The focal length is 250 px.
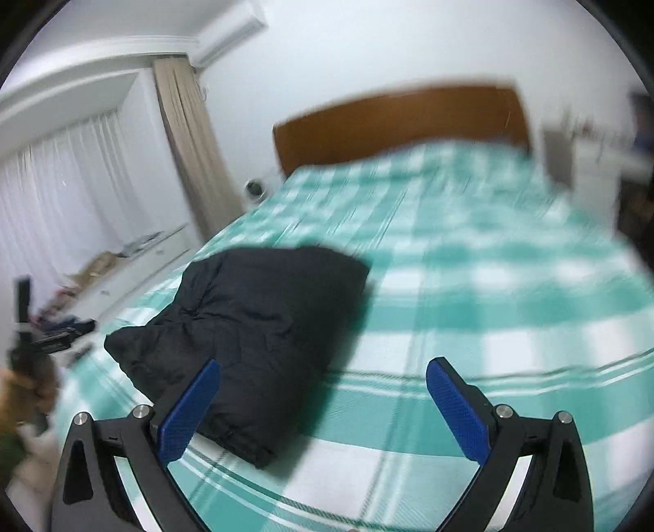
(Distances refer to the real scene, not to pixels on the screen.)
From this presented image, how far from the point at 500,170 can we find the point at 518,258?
30.81 inches

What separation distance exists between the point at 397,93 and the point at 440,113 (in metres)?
0.285

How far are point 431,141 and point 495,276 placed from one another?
1.163m

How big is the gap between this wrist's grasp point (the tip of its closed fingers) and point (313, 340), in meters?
0.181

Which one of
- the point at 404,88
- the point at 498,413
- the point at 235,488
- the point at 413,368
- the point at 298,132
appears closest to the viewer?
the point at 498,413

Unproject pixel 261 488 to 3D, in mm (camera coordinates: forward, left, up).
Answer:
(200, 66, -225)

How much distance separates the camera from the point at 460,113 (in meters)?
1.041

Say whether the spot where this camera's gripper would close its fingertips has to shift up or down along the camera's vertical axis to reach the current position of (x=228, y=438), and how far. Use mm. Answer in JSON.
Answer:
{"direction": "down", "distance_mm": 117}

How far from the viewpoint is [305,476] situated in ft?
0.686

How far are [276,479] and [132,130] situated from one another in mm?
2805

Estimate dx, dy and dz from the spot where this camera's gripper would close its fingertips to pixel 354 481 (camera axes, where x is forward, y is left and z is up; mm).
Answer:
(64, -32, -163)

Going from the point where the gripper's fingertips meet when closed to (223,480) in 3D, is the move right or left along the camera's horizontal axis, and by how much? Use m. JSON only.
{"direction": "left", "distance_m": 0.118}

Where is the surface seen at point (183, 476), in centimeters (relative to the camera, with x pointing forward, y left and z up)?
(21.7, 18.1, -25.3)

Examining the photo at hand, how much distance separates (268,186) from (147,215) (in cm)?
130.7

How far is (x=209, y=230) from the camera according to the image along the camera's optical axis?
6.622 feet

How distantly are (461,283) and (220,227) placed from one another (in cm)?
206.8

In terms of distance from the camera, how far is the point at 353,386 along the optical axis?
0.305 m

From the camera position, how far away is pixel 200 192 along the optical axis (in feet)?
6.104

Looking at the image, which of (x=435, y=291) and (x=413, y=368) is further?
(x=435, y=291)

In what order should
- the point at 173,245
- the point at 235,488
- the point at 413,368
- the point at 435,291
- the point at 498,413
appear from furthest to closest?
1. the point at 173,245
2. the point at 435,291
3. the point at 413,368
4. the point at 235,488
5. the point at 498,413

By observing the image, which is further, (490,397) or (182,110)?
(182,110)

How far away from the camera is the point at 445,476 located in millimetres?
168

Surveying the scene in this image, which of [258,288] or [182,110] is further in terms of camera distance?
[182,110]

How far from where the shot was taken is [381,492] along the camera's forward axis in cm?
17.5

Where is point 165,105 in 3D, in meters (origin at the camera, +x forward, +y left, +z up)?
(1.397, 1.305, 1.479)

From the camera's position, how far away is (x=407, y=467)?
0.190m

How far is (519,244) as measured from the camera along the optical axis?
18.42 inches
